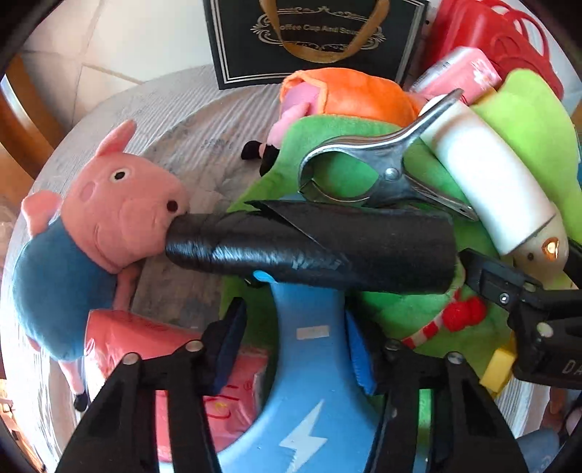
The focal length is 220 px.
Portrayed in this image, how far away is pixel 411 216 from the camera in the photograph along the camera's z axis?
78 millimetres

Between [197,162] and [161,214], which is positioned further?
[197,162]

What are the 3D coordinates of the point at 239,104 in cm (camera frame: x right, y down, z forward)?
(-6.1, -17.0, 22.6)

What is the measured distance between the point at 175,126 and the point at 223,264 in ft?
0.67

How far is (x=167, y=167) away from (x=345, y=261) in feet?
0.66

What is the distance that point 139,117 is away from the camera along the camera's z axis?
0.23 metres

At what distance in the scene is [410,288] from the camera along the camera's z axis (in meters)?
0.08

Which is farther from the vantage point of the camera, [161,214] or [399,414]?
[161,214]

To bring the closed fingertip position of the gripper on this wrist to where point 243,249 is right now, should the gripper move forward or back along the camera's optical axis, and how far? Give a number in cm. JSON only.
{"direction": "back", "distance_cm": 3.7}

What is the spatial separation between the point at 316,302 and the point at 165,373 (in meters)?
0.07

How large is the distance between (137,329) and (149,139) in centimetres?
23.1

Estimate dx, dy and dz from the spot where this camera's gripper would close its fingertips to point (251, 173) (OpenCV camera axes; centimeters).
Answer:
(-3.3, -9.7, 5.4)

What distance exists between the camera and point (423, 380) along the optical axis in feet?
0.20

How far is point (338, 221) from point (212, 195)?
128mm

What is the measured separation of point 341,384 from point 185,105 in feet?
1.10

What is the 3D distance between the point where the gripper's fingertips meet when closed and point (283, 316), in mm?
36

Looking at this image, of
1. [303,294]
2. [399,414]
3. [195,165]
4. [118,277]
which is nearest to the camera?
[399,414]

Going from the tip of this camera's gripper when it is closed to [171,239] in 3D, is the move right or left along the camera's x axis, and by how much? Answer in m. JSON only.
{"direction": "left", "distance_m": 0.066}

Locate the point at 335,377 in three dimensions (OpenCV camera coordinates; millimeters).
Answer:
(18, 53, 77)

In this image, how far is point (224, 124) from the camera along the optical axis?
21.2cm

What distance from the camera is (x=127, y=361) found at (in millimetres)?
61

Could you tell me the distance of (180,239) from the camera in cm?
10.9

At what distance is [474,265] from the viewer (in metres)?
0.08

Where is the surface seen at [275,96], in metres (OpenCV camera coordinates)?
(-0.018, -0.184, 0.232)

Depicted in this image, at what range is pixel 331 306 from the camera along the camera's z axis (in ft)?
0.32

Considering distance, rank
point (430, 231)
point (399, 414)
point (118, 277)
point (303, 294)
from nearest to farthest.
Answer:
1. point (399, 414)
2. point (430, 231)
3. point (303, 294)
4. point (118, 277)

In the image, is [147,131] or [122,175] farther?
[147,131]
